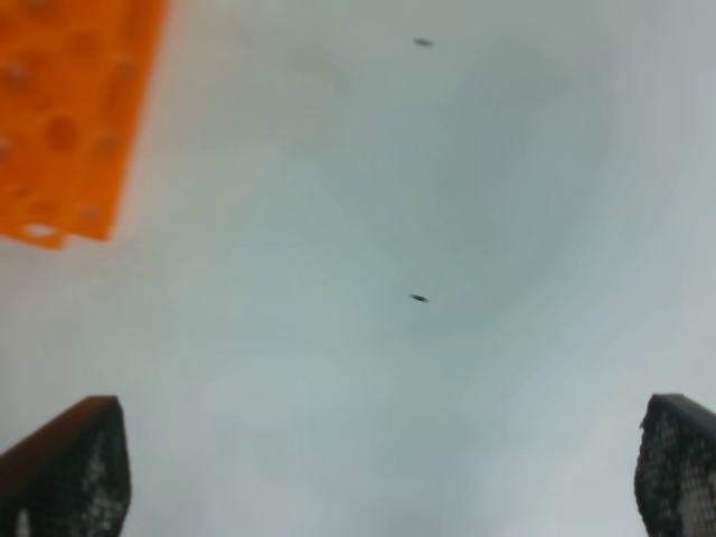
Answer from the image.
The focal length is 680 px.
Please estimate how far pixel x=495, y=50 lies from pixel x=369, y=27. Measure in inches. It's about 2.4 in.
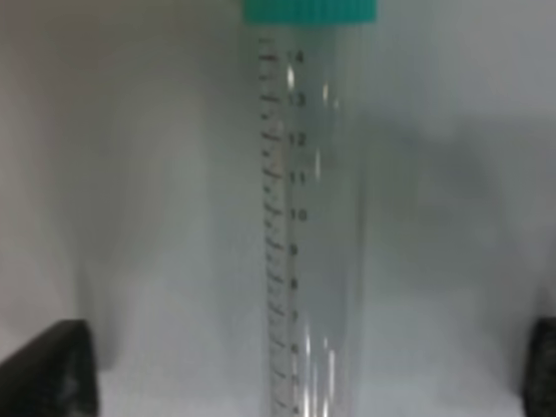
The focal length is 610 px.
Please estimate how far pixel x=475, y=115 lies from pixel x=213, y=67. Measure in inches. It's about 1.8 in.
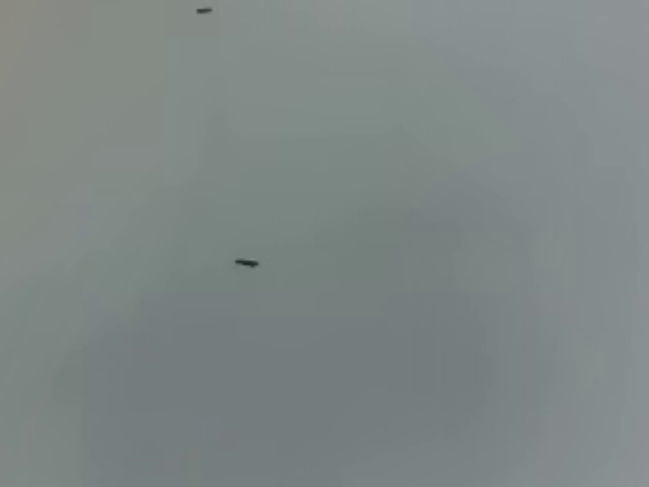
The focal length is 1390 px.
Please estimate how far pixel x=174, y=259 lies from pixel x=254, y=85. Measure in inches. It's about 3.5 in.
